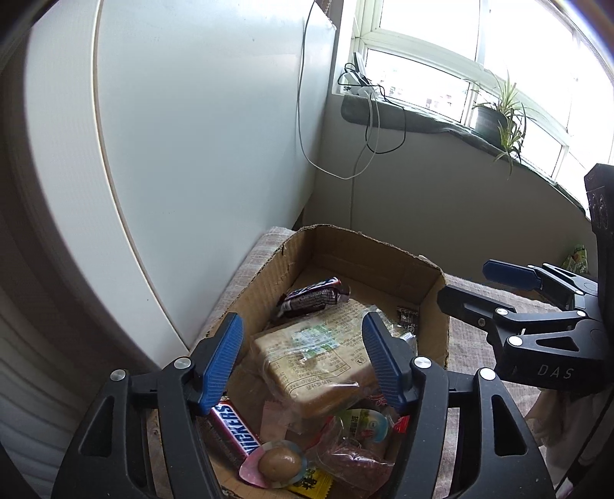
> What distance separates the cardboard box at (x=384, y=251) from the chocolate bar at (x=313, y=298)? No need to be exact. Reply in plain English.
The direct distance between the cardboard box at (x=384, y=251) and the chocolate bar at (x=313, y=298) works out to 4 inches.
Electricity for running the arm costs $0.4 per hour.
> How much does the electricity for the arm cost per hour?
$0.4 per hour
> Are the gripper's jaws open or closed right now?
Open
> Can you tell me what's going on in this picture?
A black gripper with blue pads hovers over an open cardboard box of packaged snacks, beside a large pale panel and near a bright window with a potted plant.
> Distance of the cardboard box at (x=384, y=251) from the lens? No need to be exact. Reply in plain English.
The distance from the camera to the cardboard box at (x=384, y=251) is 10 inches.
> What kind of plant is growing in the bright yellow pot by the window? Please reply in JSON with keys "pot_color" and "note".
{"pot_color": "dark", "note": "The pot by the window is dark, not bright yellow; the plant in it has long, narrow green leaves."}
